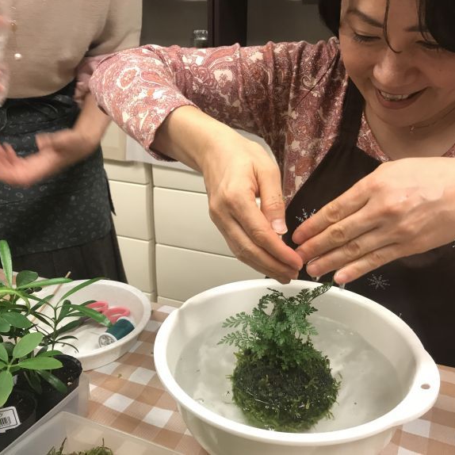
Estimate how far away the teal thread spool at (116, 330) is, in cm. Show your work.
Edge pixels: (98, 346), (132, 320)
Actual size ≈ 6.9 cm
Size in the image = √((132 − 98)² + (346 − 320)²) = 43 px
Focal length ≈ 500 px
Distance from the camera = focal length × actual size / size in the image = 500 × 6.9 / 43 = 80.2 cm
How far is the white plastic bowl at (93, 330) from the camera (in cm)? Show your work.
Edge pixels: (40, 295), (148, 296)
Actual size ≈ 18.1 cm
Size in the image = √((148 − 40)² + (296 − 295)²) = 108 px
Distance from the camera = focal length × actual size / size in the image = 500 × 18.1 / 108 = 83.8 cm
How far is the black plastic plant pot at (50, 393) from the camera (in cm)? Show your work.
Edge pixels: (73, 357), (39, 419)
Actual size ≈ 8.4 cm
Size in the image = √((73 − 39)² + (419 − 357)²) = 71 px
Distance from the camera = focal length × actual size / size in the image = 500 × 8.4 / 71 = 59.2 cm
